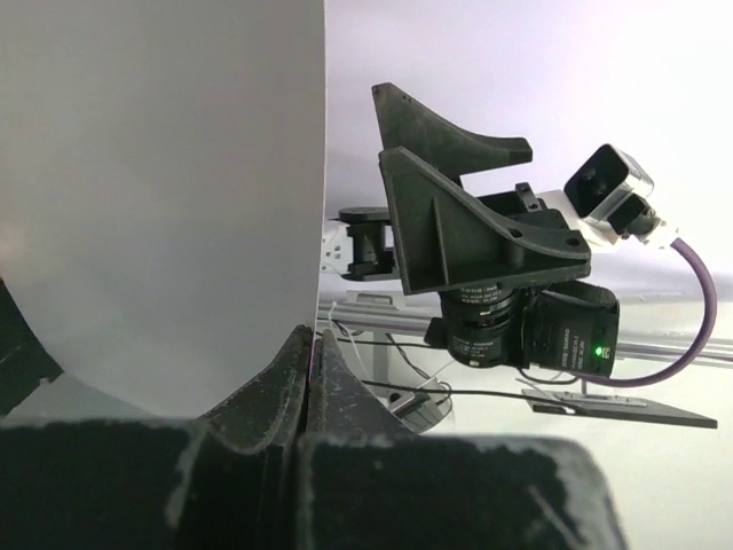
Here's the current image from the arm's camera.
range to the spot at (x=718, y=107):
61.8cm
distance from camera to the spot at (x=664, y=203):
31.3cm
closer to viewer the spot at (x=361, y=62) vs the spot at (x=514, y=146):
the spot at (x=514, y=146)
farthest of the spot at (x=394, y=124) and the spot at (x=9, y=403):
the spot at (x=9, y=403)
the spot at (x=369, y=111) distance to camera:
68.9cm
